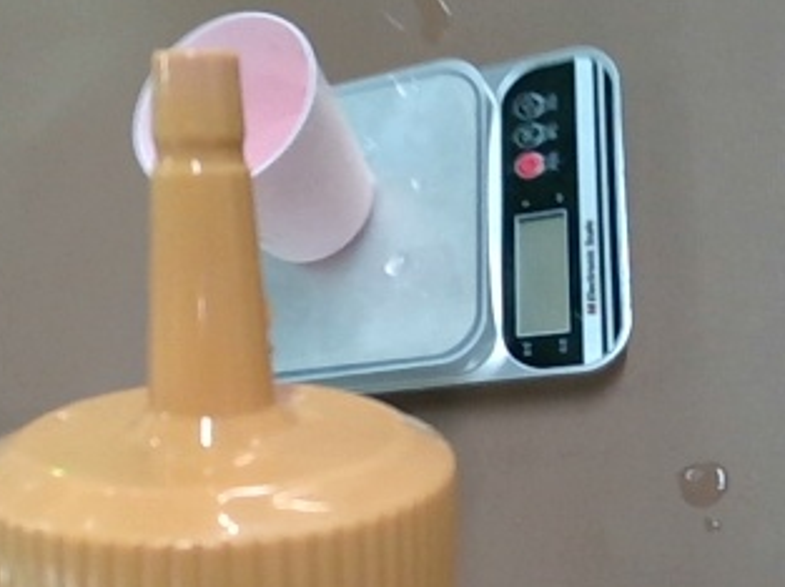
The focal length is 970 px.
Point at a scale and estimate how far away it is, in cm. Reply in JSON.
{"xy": [487, 269], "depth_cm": 39.8}
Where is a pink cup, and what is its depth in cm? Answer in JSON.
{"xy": [304, 156], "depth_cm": 35.5}
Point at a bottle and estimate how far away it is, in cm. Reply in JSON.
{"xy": [214, 548], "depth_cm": 7.8}
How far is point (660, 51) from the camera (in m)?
0.429
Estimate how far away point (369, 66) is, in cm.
49.3
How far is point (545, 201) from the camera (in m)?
0.409
